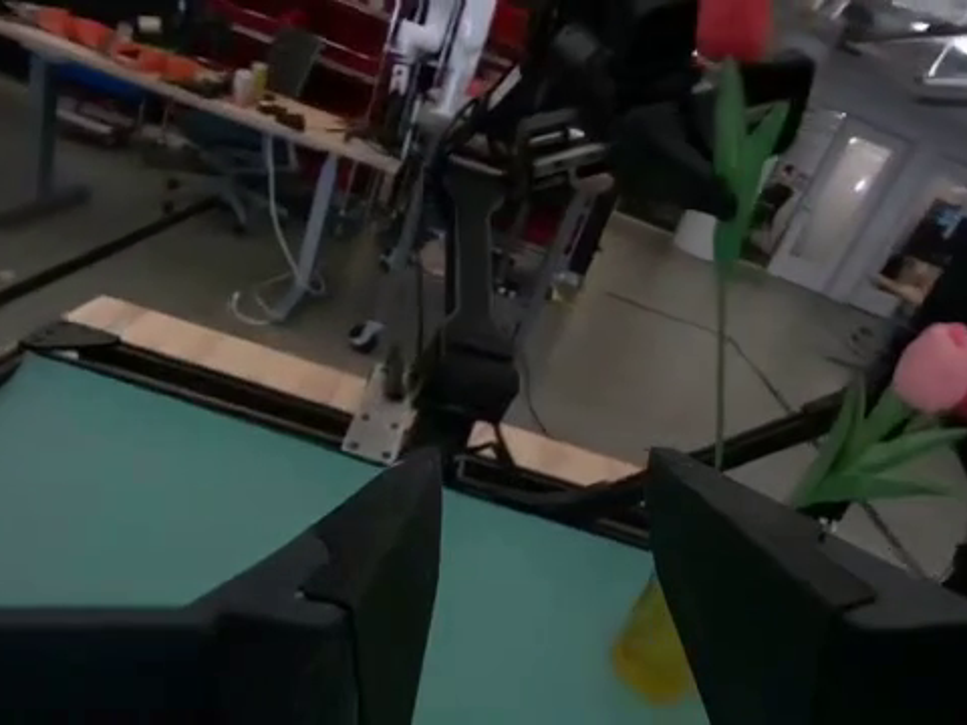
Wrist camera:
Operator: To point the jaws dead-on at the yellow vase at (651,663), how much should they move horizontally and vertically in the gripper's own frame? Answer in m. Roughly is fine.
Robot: 0.11 metres to the right, 0.31 metres down
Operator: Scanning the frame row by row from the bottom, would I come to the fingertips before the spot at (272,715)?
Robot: no
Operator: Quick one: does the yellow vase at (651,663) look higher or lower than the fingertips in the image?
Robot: lower
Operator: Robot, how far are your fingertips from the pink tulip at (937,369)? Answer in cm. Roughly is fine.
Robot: 31 centimetres
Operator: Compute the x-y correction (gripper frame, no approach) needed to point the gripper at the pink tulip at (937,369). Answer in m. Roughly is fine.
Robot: 0.22 metres to the right, 0.06 metres down
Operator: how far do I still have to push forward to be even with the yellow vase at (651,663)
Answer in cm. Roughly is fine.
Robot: 28 centimetres
